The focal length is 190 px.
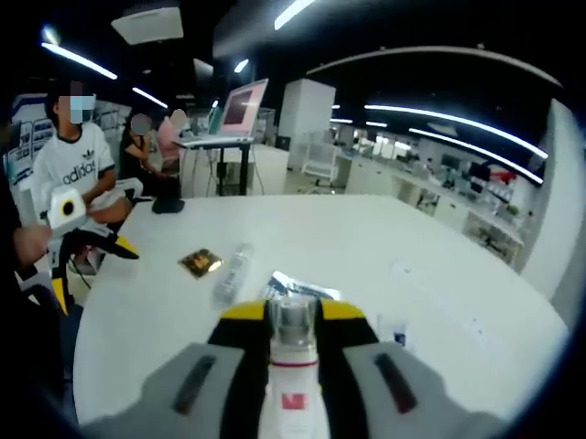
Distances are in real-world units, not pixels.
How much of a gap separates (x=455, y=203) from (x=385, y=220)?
1.724m

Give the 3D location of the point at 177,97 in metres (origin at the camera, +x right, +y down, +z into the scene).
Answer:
(-3.607, -3.754, 4.372)

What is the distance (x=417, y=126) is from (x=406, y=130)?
1.118 feet

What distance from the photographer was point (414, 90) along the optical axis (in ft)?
9.181

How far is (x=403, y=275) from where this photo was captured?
336mm

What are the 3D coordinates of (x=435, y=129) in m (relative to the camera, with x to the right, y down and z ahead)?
(3.779, -2.302, 3.622)

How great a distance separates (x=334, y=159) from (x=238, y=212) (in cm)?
261.5

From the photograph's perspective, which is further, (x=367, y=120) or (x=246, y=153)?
(x=367, y=120)

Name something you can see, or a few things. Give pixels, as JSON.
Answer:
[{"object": "bottle", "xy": [293, 367]}]

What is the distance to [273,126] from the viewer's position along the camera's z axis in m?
4.900

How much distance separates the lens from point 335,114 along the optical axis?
17.023 ft

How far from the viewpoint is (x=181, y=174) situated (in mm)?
1678

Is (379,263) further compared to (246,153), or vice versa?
(246,153)

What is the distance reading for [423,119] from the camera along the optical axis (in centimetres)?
379.9

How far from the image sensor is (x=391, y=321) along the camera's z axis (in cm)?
22.9

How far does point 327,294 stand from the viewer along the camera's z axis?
27.5 cm

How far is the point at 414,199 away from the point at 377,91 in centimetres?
297.6

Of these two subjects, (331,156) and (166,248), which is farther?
(331,156)
